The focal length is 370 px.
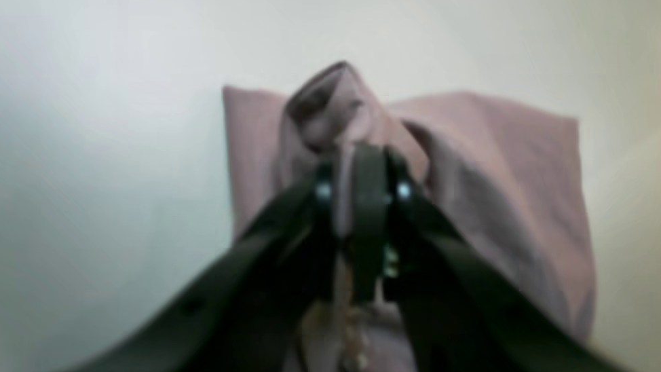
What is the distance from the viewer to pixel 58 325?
0.505 feet

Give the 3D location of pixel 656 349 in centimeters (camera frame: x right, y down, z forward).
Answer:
(28.5, 14.3, 29.8)

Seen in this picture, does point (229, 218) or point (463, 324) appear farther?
point (229, 218)

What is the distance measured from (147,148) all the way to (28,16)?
69 mm

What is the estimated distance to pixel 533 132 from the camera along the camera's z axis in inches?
9.66

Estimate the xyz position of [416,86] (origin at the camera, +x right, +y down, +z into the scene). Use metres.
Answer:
(0.053, -0.061, 0.223)

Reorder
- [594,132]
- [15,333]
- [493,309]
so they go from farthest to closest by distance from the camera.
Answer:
1. [594,132]
2. [15,333]
3. [493,309]

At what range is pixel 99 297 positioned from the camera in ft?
0.523

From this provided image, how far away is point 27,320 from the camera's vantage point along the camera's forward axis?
0.495ft

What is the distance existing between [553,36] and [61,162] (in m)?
0.322

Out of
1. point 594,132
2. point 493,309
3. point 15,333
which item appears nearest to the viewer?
point 493,309

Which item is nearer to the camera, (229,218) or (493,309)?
(493,309)

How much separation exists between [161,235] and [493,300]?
5.86 inches

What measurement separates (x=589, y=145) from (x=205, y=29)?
0.289m

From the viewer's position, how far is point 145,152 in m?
0.170

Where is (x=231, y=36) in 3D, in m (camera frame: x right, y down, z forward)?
(-0.048, -0.074, 0.187)

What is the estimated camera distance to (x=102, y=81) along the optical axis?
16.7 cm

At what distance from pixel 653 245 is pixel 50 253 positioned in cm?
42.9

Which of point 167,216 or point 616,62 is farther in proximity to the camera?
point 616,62

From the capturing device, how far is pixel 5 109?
0.506 feet

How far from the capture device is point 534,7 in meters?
0.267

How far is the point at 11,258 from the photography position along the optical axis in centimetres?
15.1
